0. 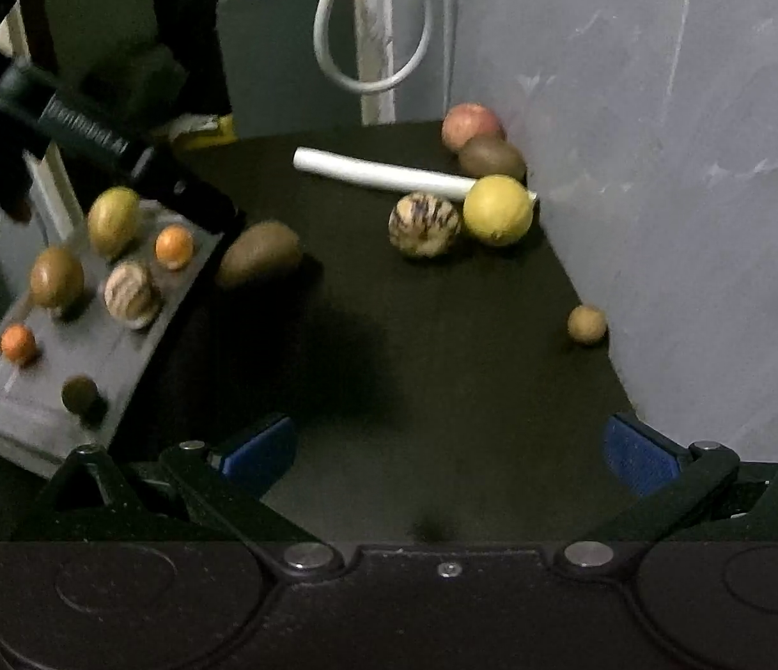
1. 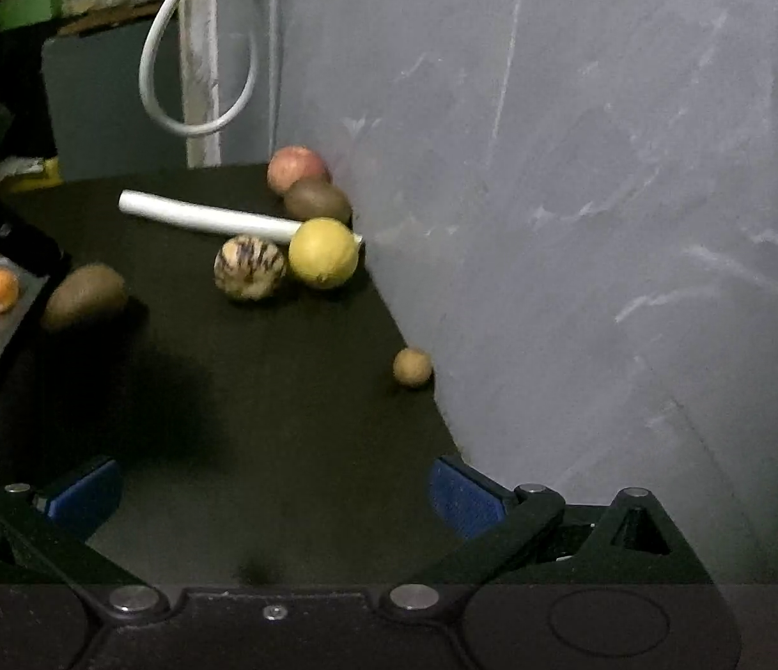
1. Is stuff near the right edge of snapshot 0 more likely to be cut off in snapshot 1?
No.
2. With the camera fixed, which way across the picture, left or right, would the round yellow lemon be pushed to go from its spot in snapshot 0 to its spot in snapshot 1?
Left.
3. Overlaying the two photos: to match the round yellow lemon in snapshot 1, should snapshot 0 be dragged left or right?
Left.
